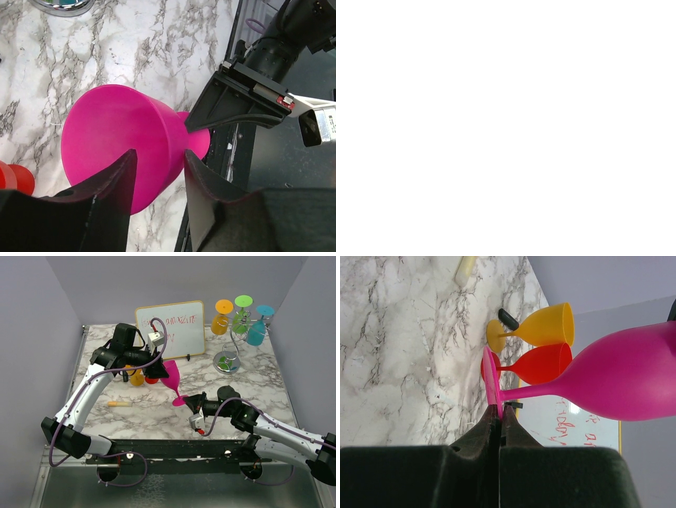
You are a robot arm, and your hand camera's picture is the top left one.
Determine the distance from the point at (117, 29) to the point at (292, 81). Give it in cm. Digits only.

54.4

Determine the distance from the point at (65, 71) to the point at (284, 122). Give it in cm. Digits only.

58.7

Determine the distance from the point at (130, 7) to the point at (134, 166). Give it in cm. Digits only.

49.0

